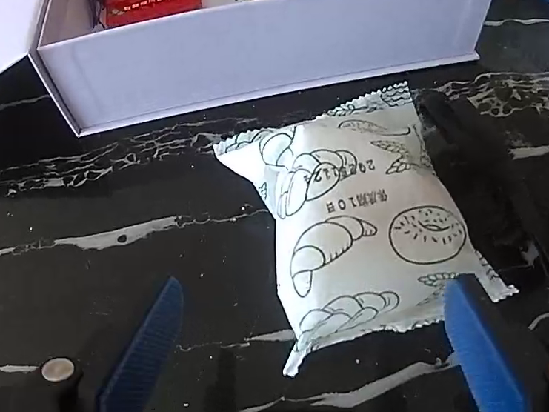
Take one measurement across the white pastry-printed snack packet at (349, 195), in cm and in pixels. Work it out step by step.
Real size ≈ 8.0 cm
Edges: (320, 116), (399, 332)
Size in the image = sqrt((399 - 320)^2 + (332 - 116)^2) = 230 px
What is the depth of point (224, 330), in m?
0.163
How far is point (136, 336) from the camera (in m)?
0.084
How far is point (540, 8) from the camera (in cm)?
29.1
